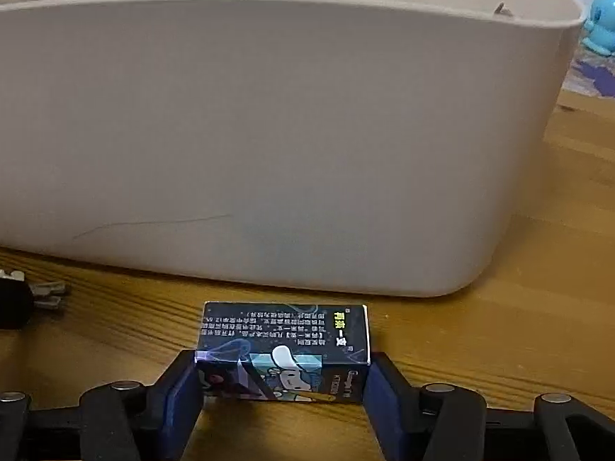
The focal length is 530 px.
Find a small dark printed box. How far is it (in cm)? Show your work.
Position in the image: (266, 351)
Endpoints: (196, 350), (369, 353)
Size in the image = sqrt((369 - 196)^2 + (353 - 350)^2) = 173 px
Actual size: about 4.5 cm
Depth = focal length * actual size / size in the image = 530 * 4.5 / 173 = 13.8 cm
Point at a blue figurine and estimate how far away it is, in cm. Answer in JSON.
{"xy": [612, 9], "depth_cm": 40.3}
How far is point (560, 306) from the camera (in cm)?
20.4
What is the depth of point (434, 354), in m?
0.19
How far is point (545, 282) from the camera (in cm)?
21.5
